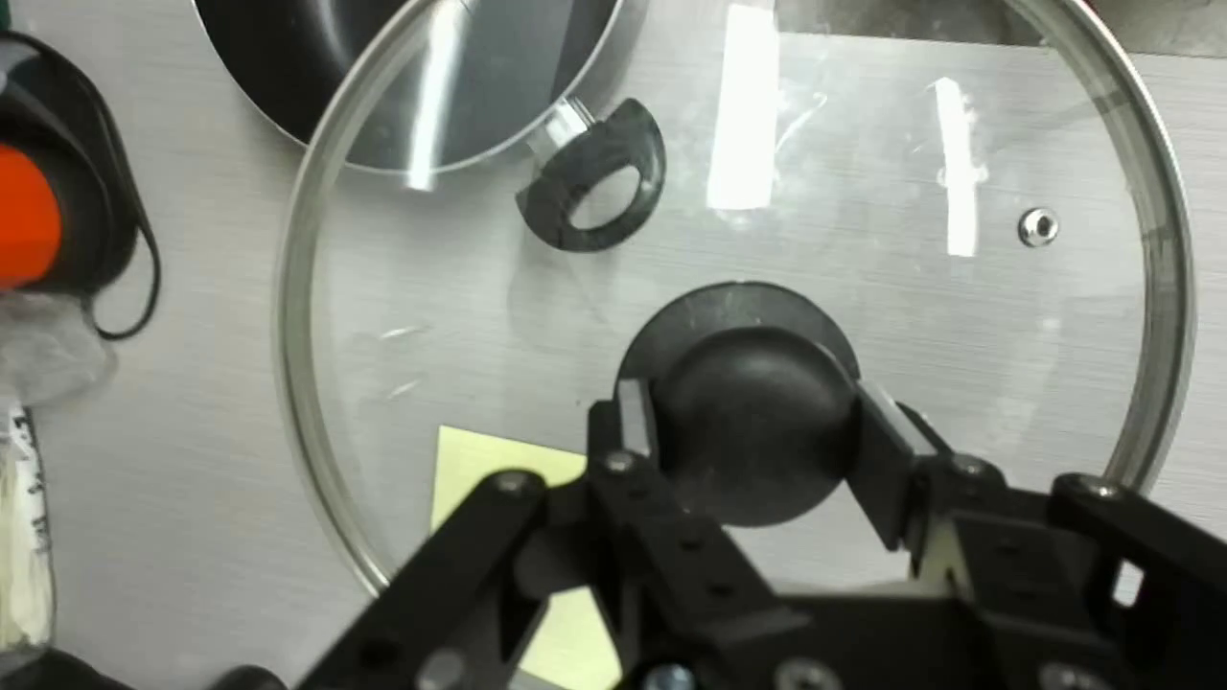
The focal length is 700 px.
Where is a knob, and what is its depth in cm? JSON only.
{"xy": [752, 406], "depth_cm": 15.0}
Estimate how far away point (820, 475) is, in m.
0.154
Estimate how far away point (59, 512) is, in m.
0.614
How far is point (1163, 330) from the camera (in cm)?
19.3
